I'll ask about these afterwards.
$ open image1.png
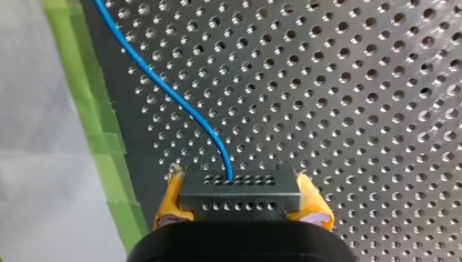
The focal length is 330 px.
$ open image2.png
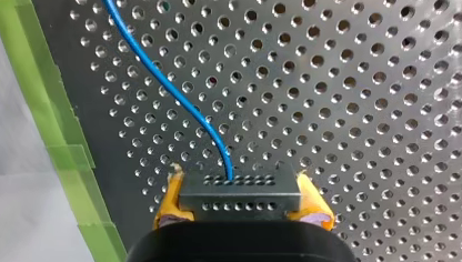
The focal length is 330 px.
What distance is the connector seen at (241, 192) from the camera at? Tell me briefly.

It's roughly 11.1 cm from the lens.

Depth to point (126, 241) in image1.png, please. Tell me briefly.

Estimated at 42.9 cm.

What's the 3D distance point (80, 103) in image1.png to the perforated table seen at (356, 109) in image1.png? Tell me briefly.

I'd say 27.2 cm.

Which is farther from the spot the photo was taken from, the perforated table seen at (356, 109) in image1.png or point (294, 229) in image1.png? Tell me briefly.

That's the perforated table seen at (356, 109) in image1.png.

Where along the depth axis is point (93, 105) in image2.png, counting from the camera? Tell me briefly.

That's 28.5 cm.

